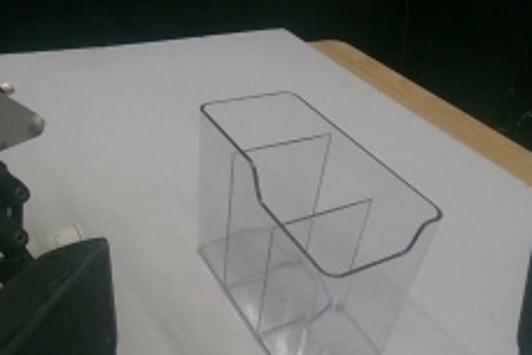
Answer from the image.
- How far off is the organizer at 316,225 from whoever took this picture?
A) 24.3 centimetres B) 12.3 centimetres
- A)
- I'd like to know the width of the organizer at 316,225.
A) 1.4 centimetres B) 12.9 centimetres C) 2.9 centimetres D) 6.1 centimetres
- B)
